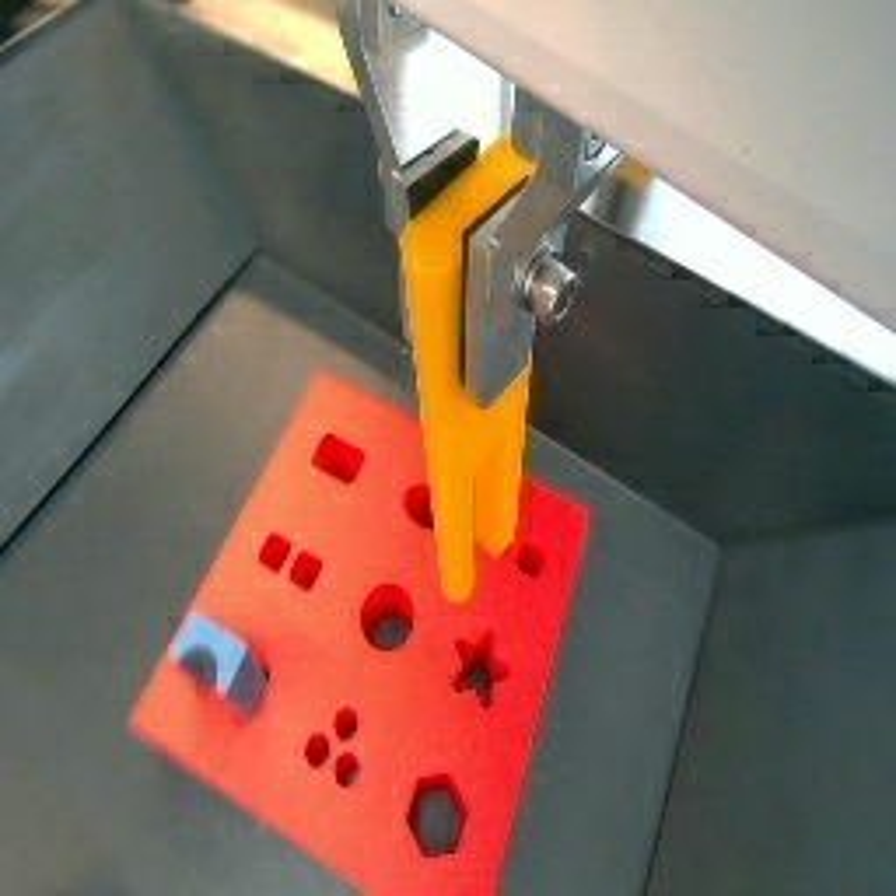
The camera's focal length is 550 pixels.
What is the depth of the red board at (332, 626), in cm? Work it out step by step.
Actual size ≈ 22.8 cm
Opposite edges: (214, 564), (534, 731)
Size in the image = √((534 - 214)² + (731 - 564)²) = 361 px
Distance = focal length · actual size / size in the image = 550 · 22.8 / 361 = 34.7 cm
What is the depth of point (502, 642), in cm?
36.3
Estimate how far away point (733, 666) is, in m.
0.391
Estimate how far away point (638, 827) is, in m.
0.366
